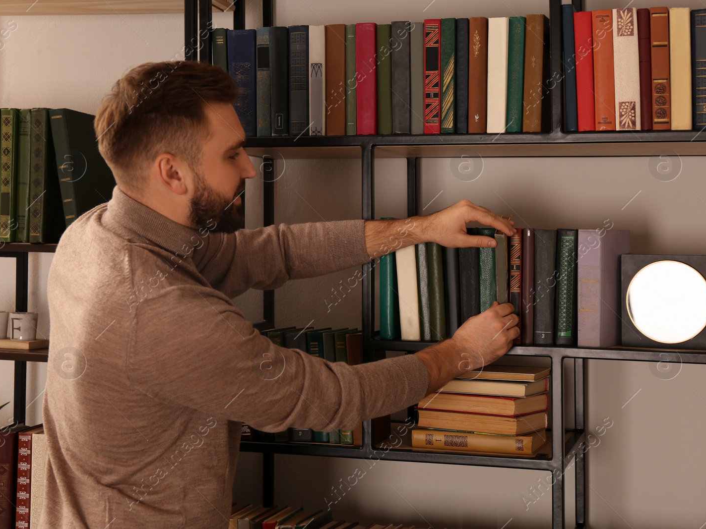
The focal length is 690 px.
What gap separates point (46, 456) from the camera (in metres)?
1.44

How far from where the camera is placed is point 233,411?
43.7 inches

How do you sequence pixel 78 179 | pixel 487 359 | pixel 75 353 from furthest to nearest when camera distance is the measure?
pixel 78 179
pixel 487 359
pixel 75 353

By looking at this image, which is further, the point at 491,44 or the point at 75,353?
the point at 491,44

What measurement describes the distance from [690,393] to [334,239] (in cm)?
89

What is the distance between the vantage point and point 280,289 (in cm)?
184

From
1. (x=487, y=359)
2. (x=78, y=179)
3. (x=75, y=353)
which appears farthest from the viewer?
(x=78, y=179)

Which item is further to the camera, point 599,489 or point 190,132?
point 599,489

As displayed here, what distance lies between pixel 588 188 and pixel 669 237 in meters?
0.21

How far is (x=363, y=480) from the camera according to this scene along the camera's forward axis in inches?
70.5

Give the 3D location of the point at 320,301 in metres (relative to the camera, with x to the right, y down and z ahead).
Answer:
(-0.09, 0.10, 1.81)

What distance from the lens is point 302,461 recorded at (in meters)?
1.84

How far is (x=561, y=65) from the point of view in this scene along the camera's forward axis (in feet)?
4.26

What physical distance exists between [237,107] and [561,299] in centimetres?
79

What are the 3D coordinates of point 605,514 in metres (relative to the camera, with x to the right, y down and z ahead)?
(0.60, 0.59, 1.60)

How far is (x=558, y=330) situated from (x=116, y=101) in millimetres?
929

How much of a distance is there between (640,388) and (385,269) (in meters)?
0.68

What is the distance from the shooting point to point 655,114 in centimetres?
125

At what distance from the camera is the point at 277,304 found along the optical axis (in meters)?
1.86

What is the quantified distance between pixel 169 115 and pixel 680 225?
1.13m

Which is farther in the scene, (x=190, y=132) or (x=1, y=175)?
(x=1, y=175)

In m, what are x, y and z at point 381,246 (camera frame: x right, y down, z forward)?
(0.06, -0.04, 1.41)

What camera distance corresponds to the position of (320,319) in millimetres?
1815
